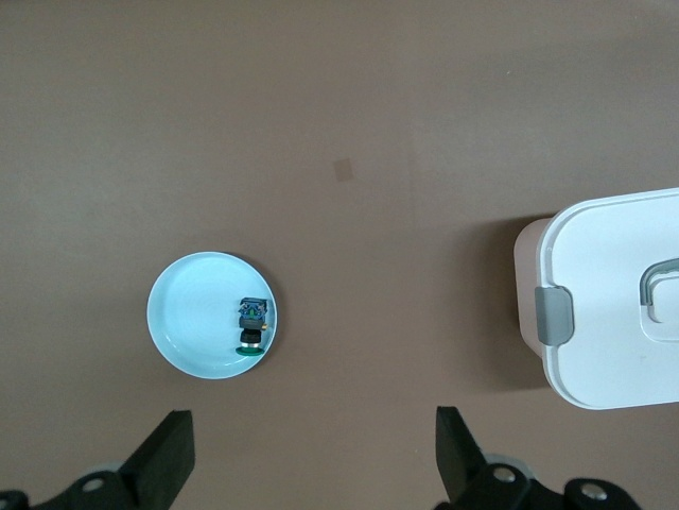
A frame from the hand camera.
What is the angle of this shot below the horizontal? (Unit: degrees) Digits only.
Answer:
85
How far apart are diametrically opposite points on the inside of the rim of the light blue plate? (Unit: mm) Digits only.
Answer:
172
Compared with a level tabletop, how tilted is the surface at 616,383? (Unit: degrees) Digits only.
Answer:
2
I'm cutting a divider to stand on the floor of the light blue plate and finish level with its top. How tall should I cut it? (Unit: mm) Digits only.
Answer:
15
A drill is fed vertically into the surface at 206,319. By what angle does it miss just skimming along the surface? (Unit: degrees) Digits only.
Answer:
89
